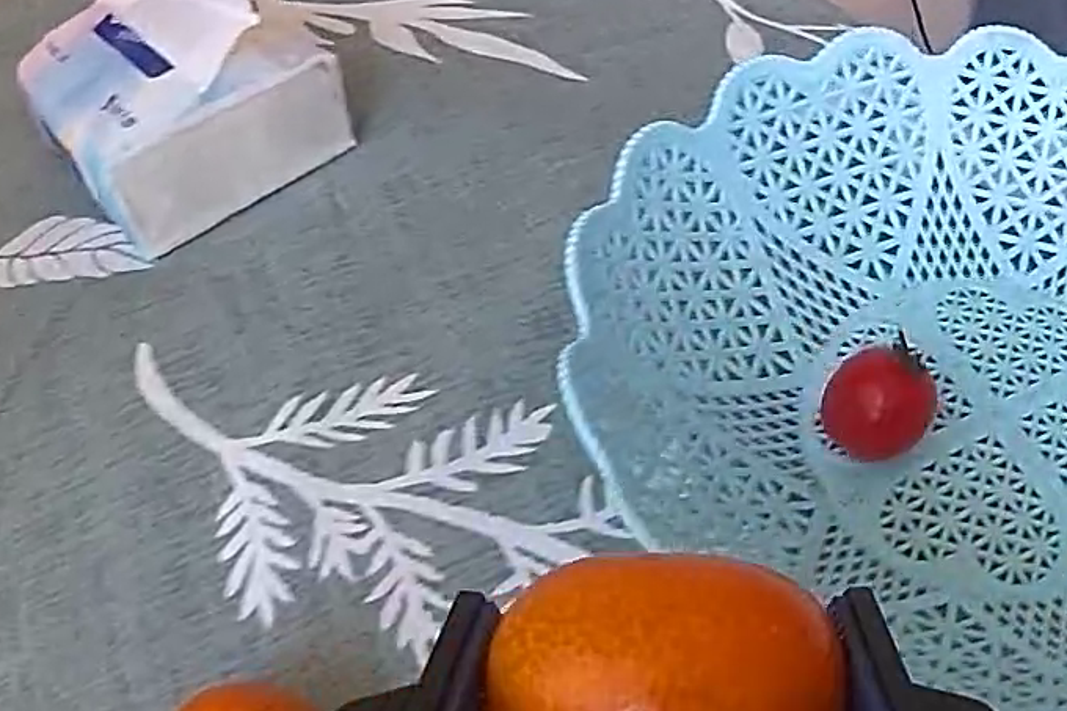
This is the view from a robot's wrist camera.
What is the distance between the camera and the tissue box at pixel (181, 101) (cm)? 27.9
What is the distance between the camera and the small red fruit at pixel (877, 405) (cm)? 22.8
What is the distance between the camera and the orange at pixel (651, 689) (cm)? 9.3
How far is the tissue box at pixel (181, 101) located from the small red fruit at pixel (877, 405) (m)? 0.235
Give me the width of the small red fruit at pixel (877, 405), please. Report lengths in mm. 29
